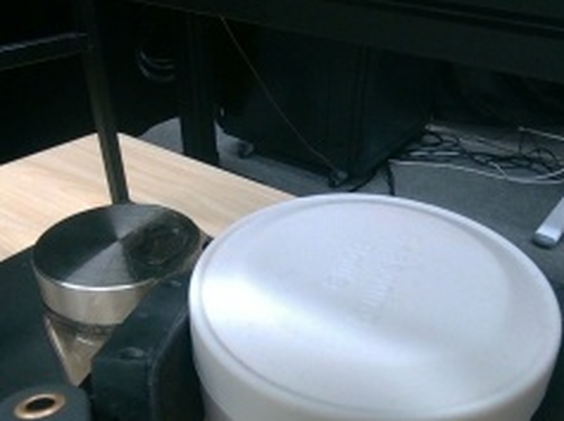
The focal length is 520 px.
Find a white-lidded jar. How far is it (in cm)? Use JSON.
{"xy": [374, 343], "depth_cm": 7.1}
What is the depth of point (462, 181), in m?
2.196
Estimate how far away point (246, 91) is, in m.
1.770
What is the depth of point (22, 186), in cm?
47.9
